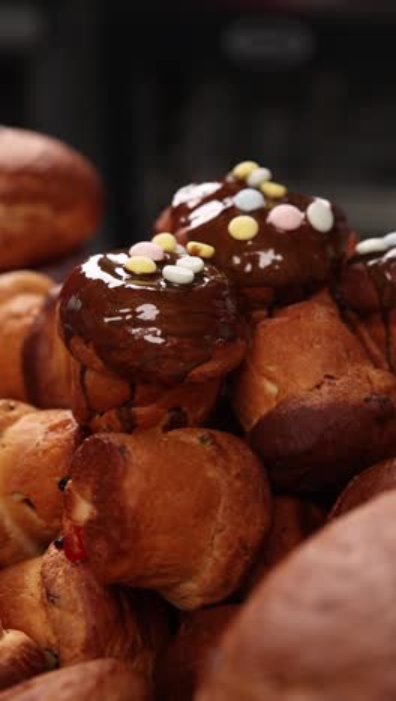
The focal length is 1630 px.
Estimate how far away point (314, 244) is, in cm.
77.1
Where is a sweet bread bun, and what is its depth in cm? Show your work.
Location: (167, 511)
Opposite edges: (65, 499), (267, 525)
Size in the image = sqrt((267 - 65)^2 + (525 - 499)^2) = 204 px
Physical size ≈ 8.8 cm
Depth = focal length * physical size / size in the image = 1630 * 8.8 / 204 = 70.3 cm
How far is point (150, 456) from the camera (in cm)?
70.4
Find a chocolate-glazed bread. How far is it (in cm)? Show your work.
Location: (261, 234)
Opposite edges: (173, 199), (339, 262)
Size in the image = sqrt((339 - 173)^2 + (262 - 199)^2) = 178 px
Physical size ≈ 8.5 cm
Depth = focal length * physical size / size in the image = 1630 * 8.5 / 178 = 77.8 cm
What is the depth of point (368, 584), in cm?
57.2
